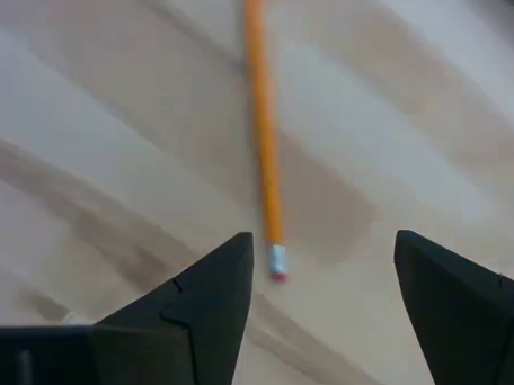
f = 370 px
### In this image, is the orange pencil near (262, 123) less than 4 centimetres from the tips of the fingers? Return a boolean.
false

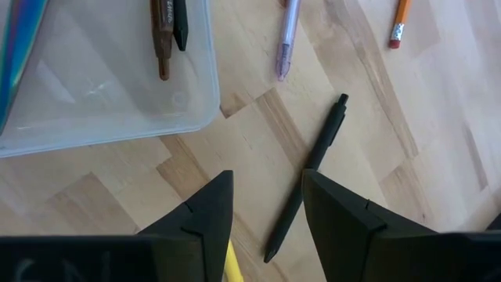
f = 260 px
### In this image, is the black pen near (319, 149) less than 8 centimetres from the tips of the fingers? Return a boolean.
false

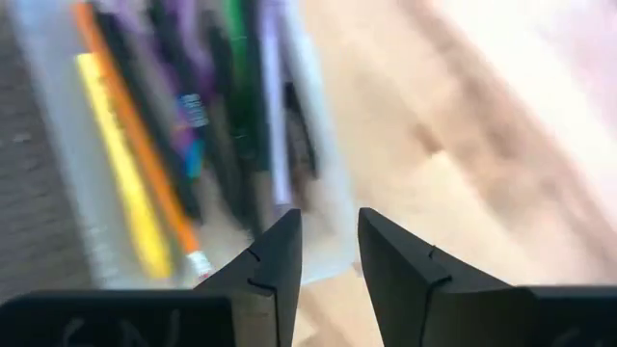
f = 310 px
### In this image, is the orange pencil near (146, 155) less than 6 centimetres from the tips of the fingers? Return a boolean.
false

